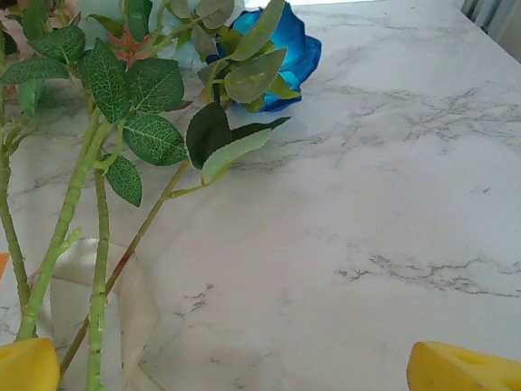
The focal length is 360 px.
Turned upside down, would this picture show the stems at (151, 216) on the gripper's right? Yes
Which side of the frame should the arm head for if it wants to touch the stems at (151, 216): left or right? Left
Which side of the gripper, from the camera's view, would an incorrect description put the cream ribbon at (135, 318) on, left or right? Right
